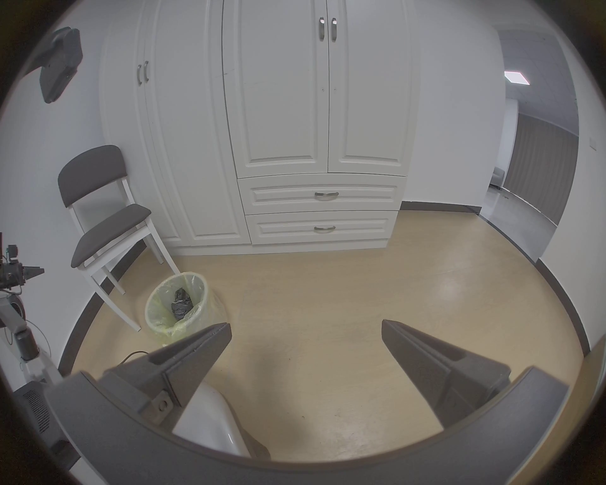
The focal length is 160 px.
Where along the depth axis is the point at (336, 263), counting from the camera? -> 0.87 m.
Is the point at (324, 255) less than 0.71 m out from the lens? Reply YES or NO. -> NO.
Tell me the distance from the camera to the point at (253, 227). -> 0.82 m.
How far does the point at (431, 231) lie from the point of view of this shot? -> 1.11 m.
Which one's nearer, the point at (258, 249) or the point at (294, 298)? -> The point at (294, 298).
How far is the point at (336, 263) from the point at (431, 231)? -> 0.90 m.
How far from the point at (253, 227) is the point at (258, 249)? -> 0.15 m.
